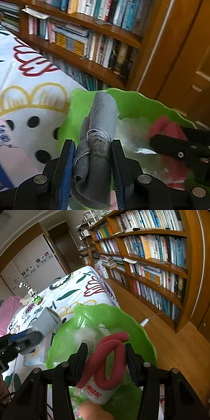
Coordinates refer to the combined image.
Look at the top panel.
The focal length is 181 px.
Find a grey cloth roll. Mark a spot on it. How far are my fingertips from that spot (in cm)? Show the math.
Where the fingertips would meet: at (93, 145), depth: about 13.1 cm
Grey cloth roll: at (97, 149), depth: about 11.1 cm
Forward = object depth - fingertip depth = 11.1 - 13.1 = -2.0 cm
Right of the fingertips: about 0.2 cm
Down from the fingertips: about -0.2 cm
Straight-line distance = sqrt(forward^2 + right^2 + down^2) = sqrt((-2.0)^2 + 0.2^2 + (-0.2)^2) = 2.0 cm
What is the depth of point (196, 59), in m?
0.81
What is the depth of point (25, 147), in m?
0.20
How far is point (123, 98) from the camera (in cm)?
23.9
